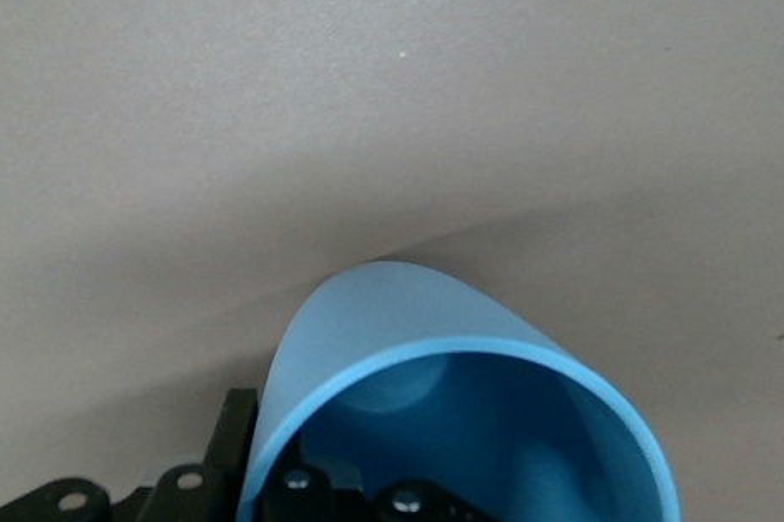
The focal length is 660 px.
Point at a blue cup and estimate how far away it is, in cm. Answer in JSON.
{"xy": [404, 377], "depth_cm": 22.4}
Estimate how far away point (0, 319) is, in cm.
22.4
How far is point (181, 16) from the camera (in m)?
0.211
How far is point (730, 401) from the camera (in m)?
0.218
